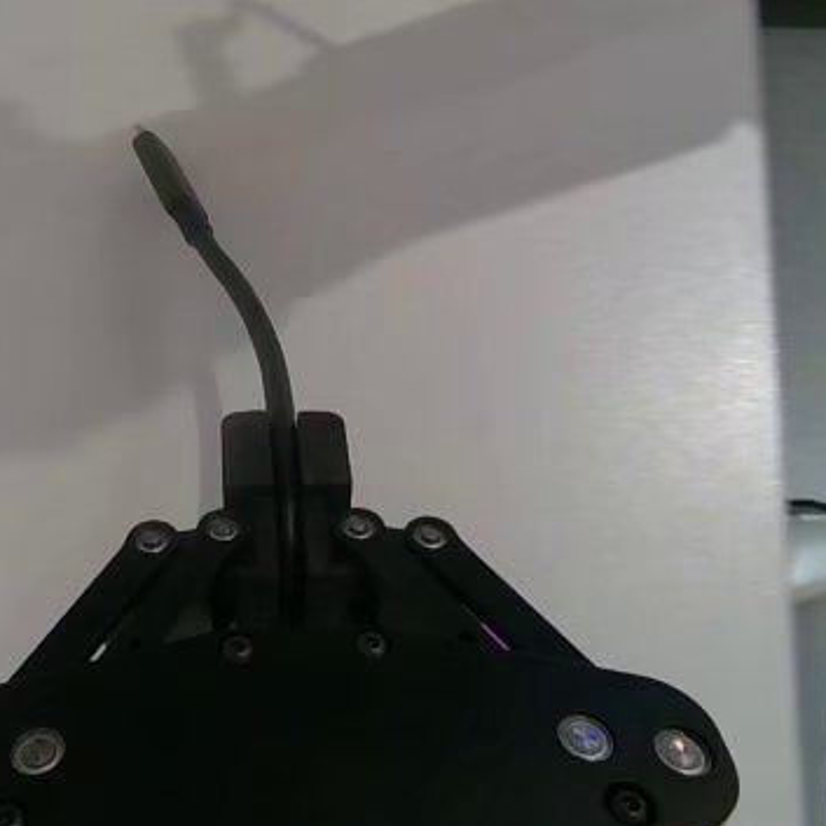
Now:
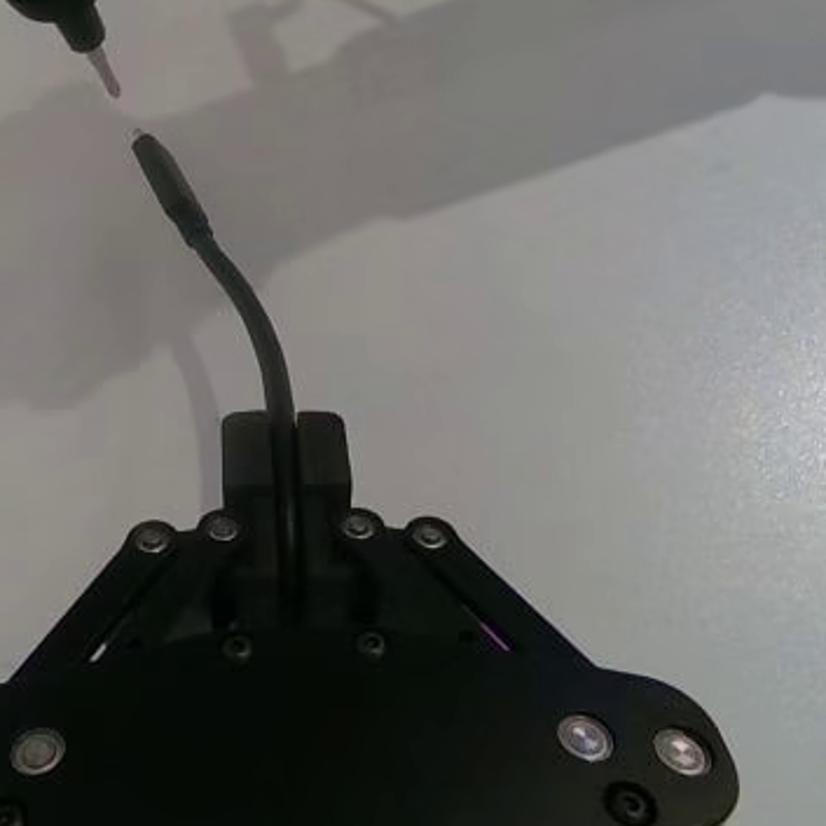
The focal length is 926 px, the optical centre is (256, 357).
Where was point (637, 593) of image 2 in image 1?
hidden
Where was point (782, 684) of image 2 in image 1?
hidden
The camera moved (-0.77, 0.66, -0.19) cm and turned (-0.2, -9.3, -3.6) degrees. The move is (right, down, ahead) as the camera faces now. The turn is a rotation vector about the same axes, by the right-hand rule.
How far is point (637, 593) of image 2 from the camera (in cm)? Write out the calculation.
Match in image 1: hidden, so can't triangulate
Depth ≈ 18.2 cm
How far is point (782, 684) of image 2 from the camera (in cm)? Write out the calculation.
Match in image 1: hidden, so can't triangulate
Depth ≈ 17.1 cm
